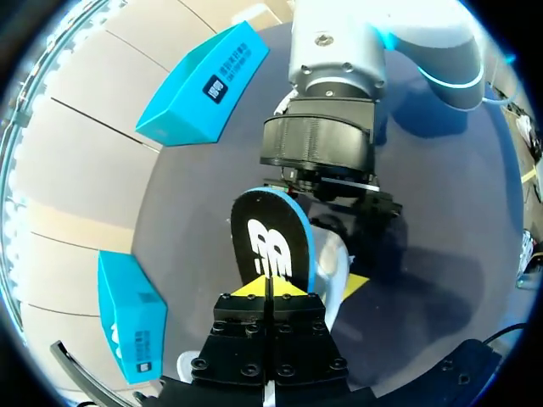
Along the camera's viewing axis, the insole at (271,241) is 11 cm out.
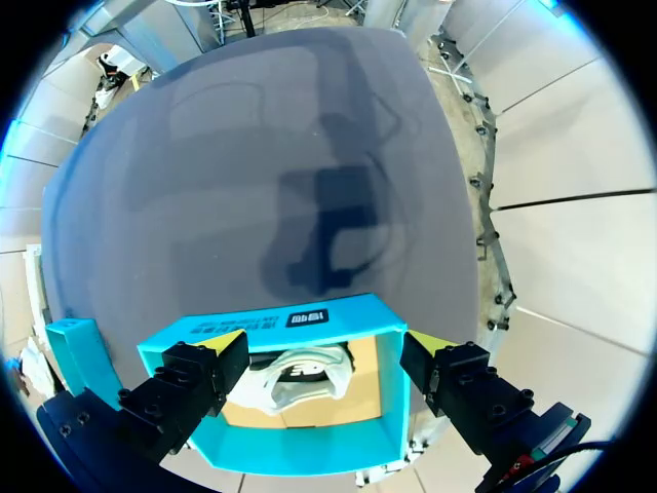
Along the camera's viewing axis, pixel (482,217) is 114 cm out.
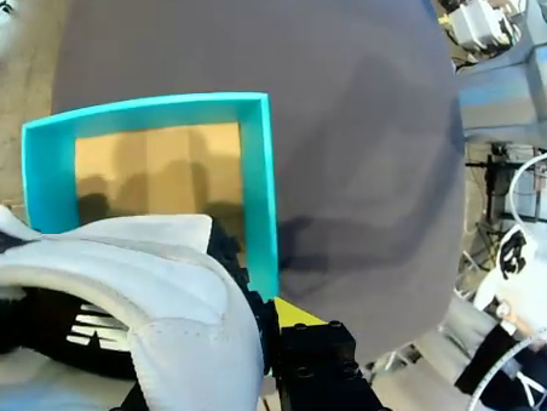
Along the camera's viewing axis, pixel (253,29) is 38 cm out.
